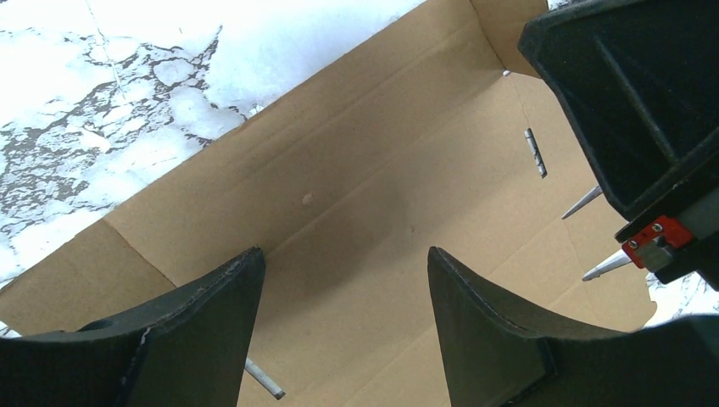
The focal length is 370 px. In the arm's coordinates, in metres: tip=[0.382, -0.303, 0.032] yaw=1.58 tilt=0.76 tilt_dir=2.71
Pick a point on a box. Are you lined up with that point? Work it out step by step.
Box: pixel (378, 170)
Going straight down, the gripper lands at: (332, 243)
Offset right in the image ~ 0.021 m
Offset up in the image ~ 0.032 m
Image right, in the arm's axes = (cos(yaw), sin(yaw)) = (cos(1.58), sin(1.58)) = (-0.009, 1.000)
Image up, in the arm's axes = (-sin(yaw), cos(yaw)) = (-1.000, -0.009)
Move = offset right * image right + offset up * image up = 0.021 * (-0.009, 1.000) + 0.032 * (-1.000, -0.009) = (-0.032, 0.021) m
Goal = tip + move = (0.382, -0.303) + (-0.032, 0.021) = (0.350, -0.282) m
Length of the move = sqrt((-0.032)**2 + 0.021**2) = 0.038 m
Lined up (within 0.02 m)? 0.038 >= 0.02, so no
